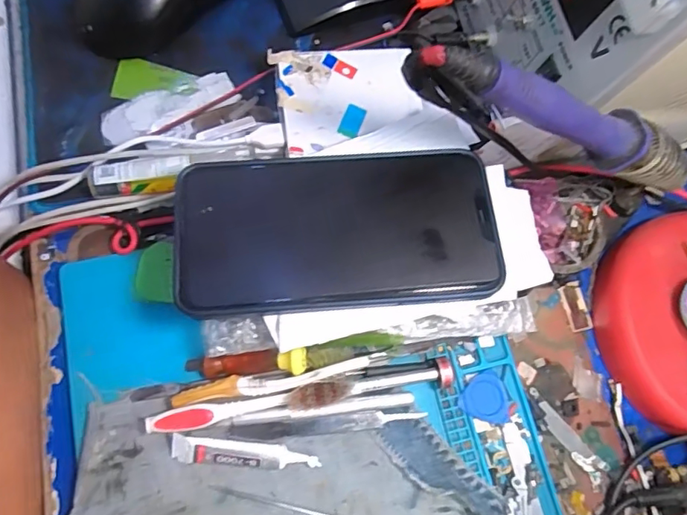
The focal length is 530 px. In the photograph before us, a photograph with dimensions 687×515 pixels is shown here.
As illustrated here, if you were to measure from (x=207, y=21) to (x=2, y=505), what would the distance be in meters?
0.306

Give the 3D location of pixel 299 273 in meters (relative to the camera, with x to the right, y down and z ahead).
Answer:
(-0.021, 0.008, 0.256)

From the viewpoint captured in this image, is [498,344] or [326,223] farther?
[498,344]

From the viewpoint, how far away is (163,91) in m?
0.339

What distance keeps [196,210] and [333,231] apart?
0.069 m

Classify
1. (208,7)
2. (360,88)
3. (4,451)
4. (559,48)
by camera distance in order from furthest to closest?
(208,7), (360,88), (559,48), (4,451)

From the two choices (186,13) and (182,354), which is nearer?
(182,354)

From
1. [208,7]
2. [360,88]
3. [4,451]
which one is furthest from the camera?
[208,7]

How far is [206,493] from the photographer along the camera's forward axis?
0.919 ft

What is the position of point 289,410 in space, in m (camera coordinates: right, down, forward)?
(-0.030, 0.083, 0.289)

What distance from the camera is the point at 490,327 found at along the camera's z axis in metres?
0.296

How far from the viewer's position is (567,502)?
30.7 centimetres

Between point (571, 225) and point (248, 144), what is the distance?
0.704 ft

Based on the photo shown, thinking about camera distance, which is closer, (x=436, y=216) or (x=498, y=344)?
(x=436, y=216)

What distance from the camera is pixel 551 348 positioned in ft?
1.091

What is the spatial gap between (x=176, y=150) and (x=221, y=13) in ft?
0.374

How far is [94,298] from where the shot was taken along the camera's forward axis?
0.294m

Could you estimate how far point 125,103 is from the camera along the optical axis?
0.333m

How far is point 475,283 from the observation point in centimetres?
25.7

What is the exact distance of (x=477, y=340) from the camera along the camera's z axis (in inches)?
12.63

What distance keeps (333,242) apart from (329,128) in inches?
3.38

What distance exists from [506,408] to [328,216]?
0.515 feet

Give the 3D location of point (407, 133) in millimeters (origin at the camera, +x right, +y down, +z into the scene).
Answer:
(35, -68, 286)
